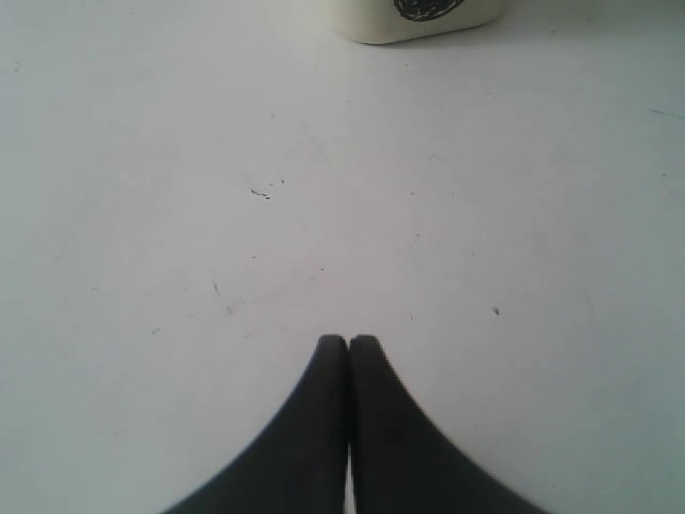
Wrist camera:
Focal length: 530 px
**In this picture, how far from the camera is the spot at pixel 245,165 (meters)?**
0.361 meters.

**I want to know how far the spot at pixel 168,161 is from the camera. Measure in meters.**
Its depth is about 0.370 meters.

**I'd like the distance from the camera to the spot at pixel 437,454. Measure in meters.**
Looks like 0.071 meters.

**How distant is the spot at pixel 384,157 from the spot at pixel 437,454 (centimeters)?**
Roughly 30.1 centimeters.

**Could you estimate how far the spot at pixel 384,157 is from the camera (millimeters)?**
361 millimeters.

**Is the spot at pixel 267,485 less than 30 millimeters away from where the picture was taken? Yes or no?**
no

